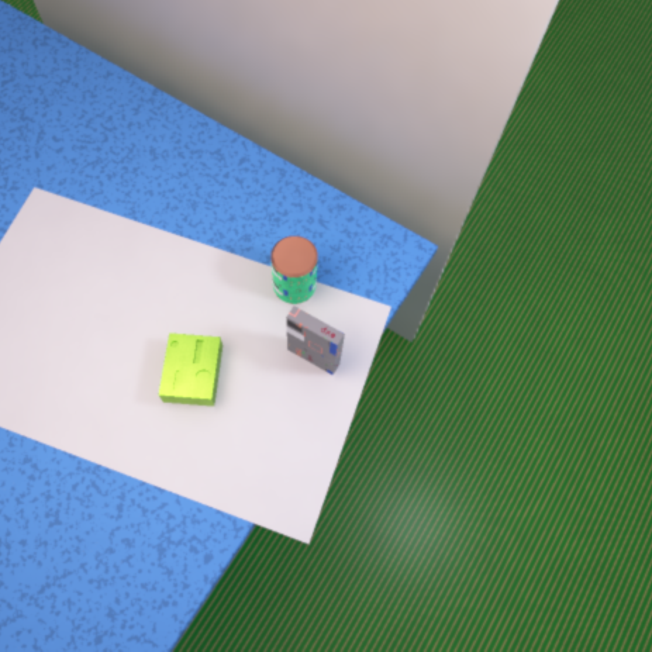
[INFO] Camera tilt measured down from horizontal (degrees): 68 deg
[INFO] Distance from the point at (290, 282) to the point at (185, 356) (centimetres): 20.3 centimeters
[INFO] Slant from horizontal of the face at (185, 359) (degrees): 0 deg
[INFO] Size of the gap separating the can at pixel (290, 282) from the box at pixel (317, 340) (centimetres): 6.2 centimeters
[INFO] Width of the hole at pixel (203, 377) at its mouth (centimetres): 2.5 centimeters
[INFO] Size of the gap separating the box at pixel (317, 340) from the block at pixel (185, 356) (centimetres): 10.6 centimeters
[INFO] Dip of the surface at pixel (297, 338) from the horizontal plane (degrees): 90 deg
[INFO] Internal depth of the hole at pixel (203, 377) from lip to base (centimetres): 0.4 centimeters
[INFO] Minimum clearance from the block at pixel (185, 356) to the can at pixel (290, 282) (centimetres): 12.4 centimeters
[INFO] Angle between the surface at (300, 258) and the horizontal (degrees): 0 deg
